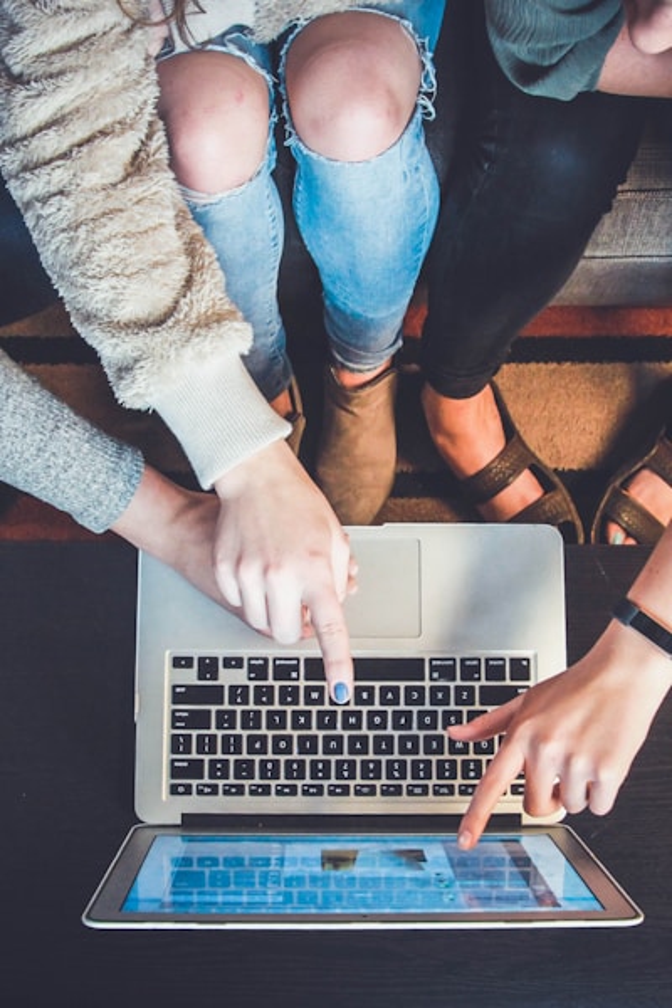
From this vantage point, how far off is pixel (346,209)?
1: 113.3 cm 2: 211.2 cm
1
From where the camera stands, is the laptop keyboard or the strappy sandal at pixel (511,471) closer?
1: the strappy sandal 2: the laptop keyboard
2
Using depth, how far is the sweater cuff at pixel (219,415) from the laptop keyboard at pixel (328,736)?
1: 45.9 cm 2: 85.2 cm 3: 13.3 cm 4: 24.7 cm
4
